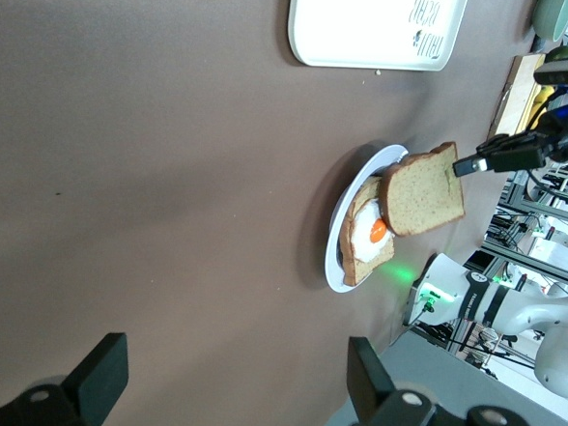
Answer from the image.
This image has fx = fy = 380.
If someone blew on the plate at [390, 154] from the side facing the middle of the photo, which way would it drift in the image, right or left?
right

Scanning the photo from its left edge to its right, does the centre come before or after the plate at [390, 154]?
before

